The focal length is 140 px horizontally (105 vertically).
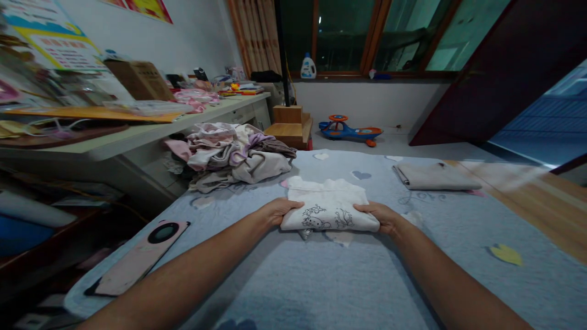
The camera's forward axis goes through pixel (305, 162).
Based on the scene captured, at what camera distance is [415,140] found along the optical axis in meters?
1.862

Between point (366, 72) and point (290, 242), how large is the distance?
2286 mm

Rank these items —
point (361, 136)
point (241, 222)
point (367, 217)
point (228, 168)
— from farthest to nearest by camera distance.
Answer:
point (361, 136) > point (228, 168) > point (367, 217) > point (241, 222)

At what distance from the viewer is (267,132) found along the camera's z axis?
85.9 cm

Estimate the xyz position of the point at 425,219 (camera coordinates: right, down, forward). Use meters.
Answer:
(0.312, 0.196, 0.371)

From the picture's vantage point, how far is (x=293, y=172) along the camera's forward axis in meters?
0.581

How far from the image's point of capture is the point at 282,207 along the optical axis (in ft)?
1.102

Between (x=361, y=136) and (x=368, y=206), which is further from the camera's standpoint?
(x=361, y=136)

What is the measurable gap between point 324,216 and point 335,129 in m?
1.995

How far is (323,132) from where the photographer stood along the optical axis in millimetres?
2051

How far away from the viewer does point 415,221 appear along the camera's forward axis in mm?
381

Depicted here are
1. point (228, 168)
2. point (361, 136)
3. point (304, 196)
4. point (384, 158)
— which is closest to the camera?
point (304, 196)

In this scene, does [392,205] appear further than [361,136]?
No

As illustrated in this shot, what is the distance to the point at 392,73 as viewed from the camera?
68.74 inches

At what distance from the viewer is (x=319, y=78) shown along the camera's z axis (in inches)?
69.86

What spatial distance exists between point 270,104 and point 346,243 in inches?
57.69

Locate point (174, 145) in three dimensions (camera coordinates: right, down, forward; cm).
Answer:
(-39.5, -6.7, 42.7)

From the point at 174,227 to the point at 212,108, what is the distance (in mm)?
599

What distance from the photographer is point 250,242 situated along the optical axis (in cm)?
27.8

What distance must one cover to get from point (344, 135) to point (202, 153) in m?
1.769

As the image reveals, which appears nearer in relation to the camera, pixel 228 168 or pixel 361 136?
pixel 228 168

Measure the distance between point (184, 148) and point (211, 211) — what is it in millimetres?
267

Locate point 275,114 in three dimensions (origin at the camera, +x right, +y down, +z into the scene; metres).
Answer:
(-0.203, -0.424, 0.948)
